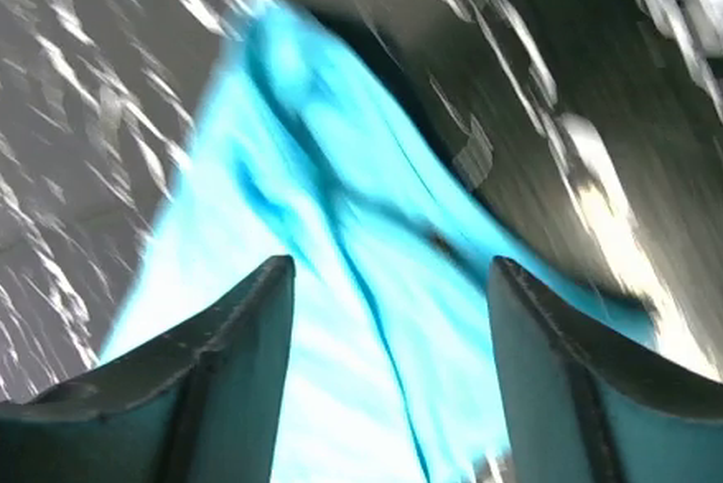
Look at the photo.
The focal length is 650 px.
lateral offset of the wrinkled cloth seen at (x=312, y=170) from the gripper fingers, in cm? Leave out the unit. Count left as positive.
3.3
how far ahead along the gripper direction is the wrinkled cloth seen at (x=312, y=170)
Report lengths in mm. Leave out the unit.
96
